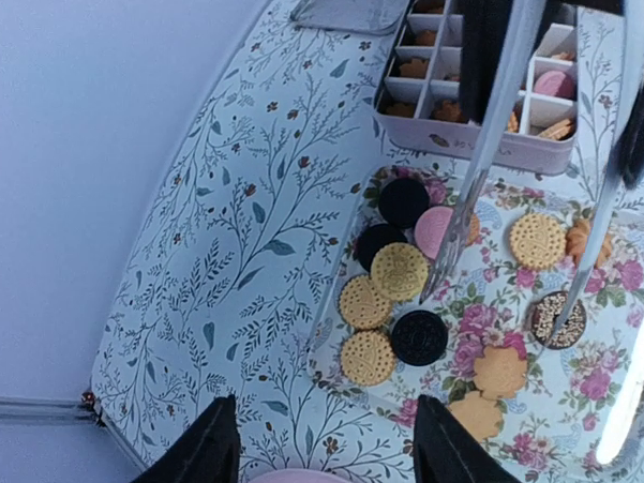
Q1. which is deeper the rectangular rose-patterned tray at [613, 274] or the white leaf-printed tablecloth at [230, 226]
A. the rectangular rose-patterned tray
B. the white leaf-printed tablecloth
A1. B. the white leaf-printed tablecloth

Q2. which is deeper pixel [340, 208] or pixel [482, 33]
A. pixel [340, 208]
B. pixel [482, 33]
A2. A. pixel [340, 208]

Q3. which is deeper pixel [485, 31] or pixel [91, 305]
A. pixel [91, 305]
B. pixel [485, 31]
A3. A. pixel [91, 305]

Q4. which is deeper pixel [541, 116] or pixel [302, 262]
A. pixel [302, 262]
B. pixel [541, 116]
A4. A. pixel [302, 262]

Q5. Report the point-to-point distance between the rectangular rose-patterned tray at [613, 274] and the white leaf-printed tablecloth at [230, 226].
A. 393 mm
B. 148 mm
C. 241 mm
A5. A. 393 mm

Q6. depth of pixel [577, 328]
A. 152 mm
B. 219 mm
A6. B. 219 mm

Q7. what is distance between pixel [302, 262] and pixel [340, 208]
A. 283 mm
B. 107 mm
C. 66 mm
D. 174 mm
A7. C. 66 mm

